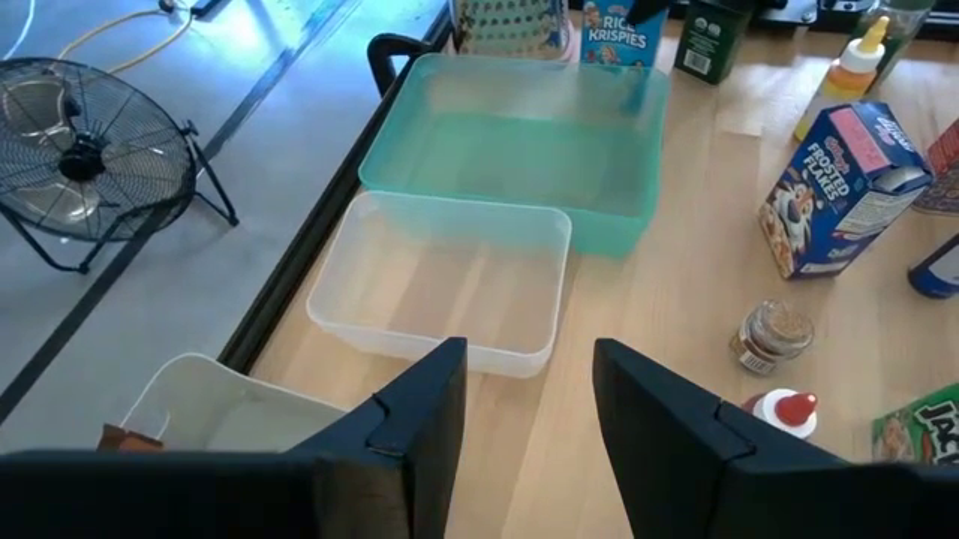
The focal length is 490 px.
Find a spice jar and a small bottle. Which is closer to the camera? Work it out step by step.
Spice jar: pixel (770, 339), depth ≈ 32.7 cm
Small bottle: pixel (850, 74), depth ≈ 40.7 cm
Depths: 32.7 < 40.7
Closer to the camera: spice jar
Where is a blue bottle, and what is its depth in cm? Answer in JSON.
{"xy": [934, 276], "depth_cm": 36.9}
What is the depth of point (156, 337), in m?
1.41
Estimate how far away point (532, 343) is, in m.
0.40
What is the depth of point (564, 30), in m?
0.56
